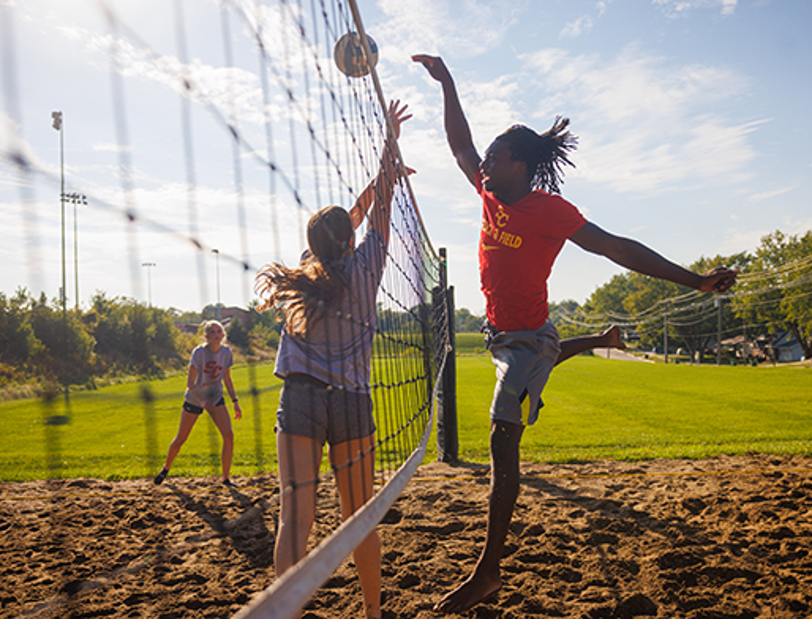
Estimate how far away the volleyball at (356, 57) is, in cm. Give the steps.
Endpoints: (356, 31), (356, 77)
Real span ≈ 30.8 cm
Span in pixels = 77 − 31 = 46 px
Focal length ≈ 530 px
Distance = focal length × real span / span in pixels = 530 × 30.8 / 46 = 354.9 cm
